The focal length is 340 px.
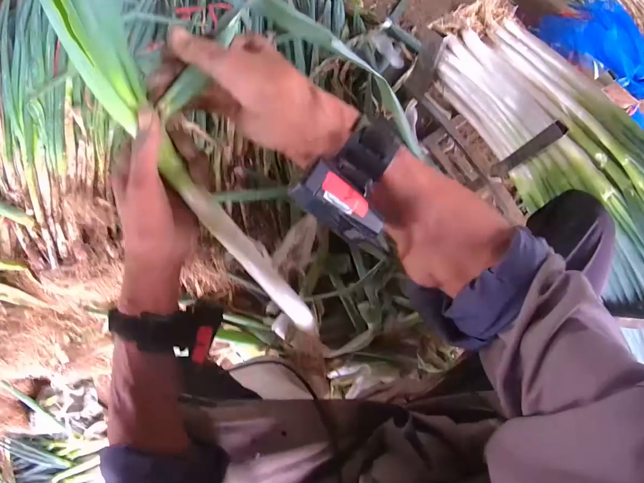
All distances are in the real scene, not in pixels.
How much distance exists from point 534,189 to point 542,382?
0.51 meters

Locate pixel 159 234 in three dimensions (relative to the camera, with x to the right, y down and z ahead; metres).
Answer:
(-0.133, -0.007, 0.254)

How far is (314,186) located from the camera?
21.9cm

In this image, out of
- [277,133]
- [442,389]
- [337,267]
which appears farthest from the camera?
[337,267]

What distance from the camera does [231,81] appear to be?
0.737ft

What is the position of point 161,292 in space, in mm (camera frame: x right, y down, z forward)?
(-139, 43, 266)

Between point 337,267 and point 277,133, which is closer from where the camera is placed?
point 277,133

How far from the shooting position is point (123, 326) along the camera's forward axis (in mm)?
248

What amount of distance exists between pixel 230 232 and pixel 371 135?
0.17 meters

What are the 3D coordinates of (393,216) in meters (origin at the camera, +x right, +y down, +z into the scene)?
(0.057, -0.021, 0.264)

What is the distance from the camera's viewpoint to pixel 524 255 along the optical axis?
236 millimetres

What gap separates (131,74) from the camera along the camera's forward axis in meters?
0.23

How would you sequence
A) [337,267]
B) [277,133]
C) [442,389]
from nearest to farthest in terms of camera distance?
[277,133]
[442,389]
[337,267]

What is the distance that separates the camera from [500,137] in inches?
22.84

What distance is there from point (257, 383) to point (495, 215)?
432 millimetres

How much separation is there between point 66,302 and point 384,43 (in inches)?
42.87

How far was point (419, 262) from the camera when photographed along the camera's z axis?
0.940ft

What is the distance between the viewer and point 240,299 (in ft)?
2.33

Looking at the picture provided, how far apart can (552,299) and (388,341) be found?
1.598ft

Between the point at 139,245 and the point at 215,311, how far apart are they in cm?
9.9

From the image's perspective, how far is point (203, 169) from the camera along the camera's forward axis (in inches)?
11.15
